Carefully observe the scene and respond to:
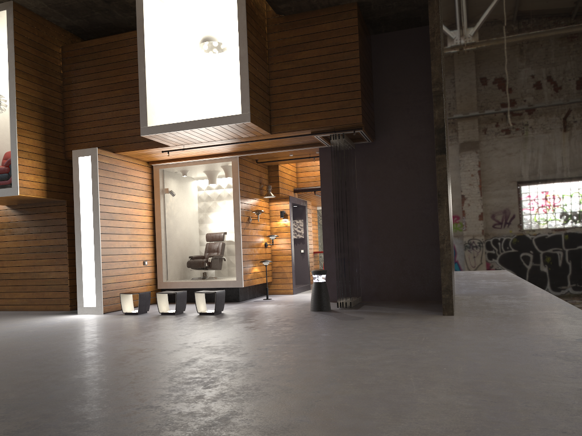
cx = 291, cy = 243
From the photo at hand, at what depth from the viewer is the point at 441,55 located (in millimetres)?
7137

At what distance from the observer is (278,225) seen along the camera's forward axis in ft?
38.9

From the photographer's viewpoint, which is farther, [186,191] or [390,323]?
[186,191]

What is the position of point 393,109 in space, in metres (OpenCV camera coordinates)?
(1.93, -2.52, 9.47)

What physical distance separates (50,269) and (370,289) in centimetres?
646

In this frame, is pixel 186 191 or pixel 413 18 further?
pixel 186 191

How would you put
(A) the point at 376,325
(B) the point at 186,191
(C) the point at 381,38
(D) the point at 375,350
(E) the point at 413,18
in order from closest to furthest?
(D) the point at 375,350, (A) the point at 376,325, (E) the point at 413,18, (C) the point at 381,38, (B) the point at 186,191

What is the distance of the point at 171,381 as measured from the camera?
410cm

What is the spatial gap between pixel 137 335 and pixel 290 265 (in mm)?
5585

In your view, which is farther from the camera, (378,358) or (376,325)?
(376,325)

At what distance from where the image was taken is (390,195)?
31.1ft

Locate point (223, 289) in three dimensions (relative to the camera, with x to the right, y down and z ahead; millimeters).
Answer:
(-1433, 974, 10618)

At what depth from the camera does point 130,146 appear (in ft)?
31.6

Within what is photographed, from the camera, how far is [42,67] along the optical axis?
968cm

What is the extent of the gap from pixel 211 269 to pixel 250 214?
1.63 meters

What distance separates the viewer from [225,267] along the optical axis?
1224cm

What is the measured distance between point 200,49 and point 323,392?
726 cm

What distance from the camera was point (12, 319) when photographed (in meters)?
8.96

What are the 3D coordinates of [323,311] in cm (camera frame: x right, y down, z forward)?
(53, 113, 835)

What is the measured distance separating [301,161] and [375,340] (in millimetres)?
6718

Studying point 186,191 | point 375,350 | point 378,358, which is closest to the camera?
point 378,358

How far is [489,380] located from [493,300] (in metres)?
5.67

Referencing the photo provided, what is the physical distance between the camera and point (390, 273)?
31.1 feet
